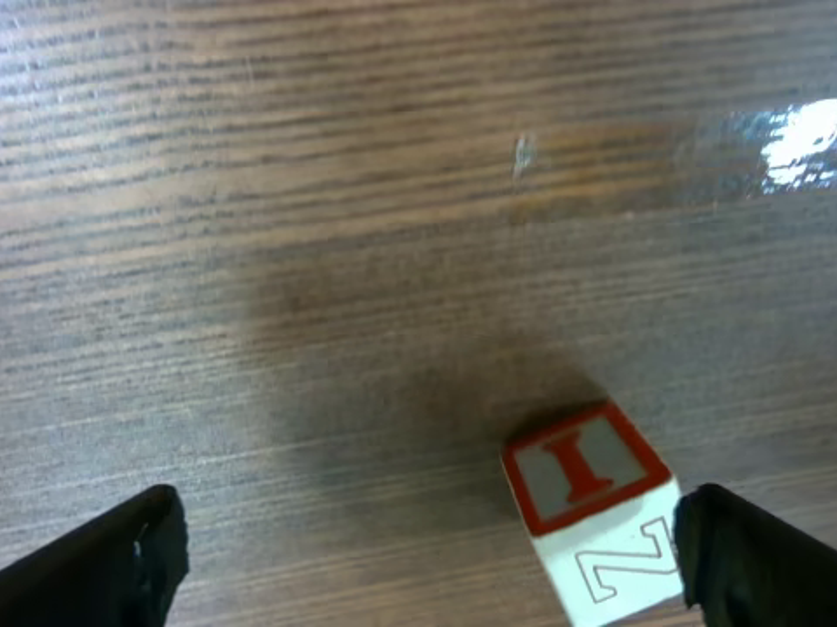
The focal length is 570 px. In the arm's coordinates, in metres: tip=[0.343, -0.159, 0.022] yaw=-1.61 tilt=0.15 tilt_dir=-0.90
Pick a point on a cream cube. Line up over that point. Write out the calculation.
Cream cube: at (592, 481)
Spot straight below the gripper: (420, 412)
Error right in the image ≈ 0.033 m
Error up in the image ≈ -0.006 m
Image right, in the arm's axes = (cos(yaw), sin(yaw)) = (cos(-1.61), sin(-1.61)) = (-0.039, -0.999)
Image up, in the arm's axes = (-sin(yaw), cos(yaw)) = (0.999, -0.039)
Move = error right × image right + error up × image up = 0.033 × (-0.039, -0.999) + (-0.006) × (0.999, -0.039) = (-0.007, -0.033) m
Target = tip + move = (0.343, -0.159) + (-0.007, -0.033) = (0.336, -0.192) m
Length of the move = √((-0.007)² + (-0.033)²) = 0.034 m
Lined up before the move (within 0.02 m)? 0.034 ≥ 0.02, so no
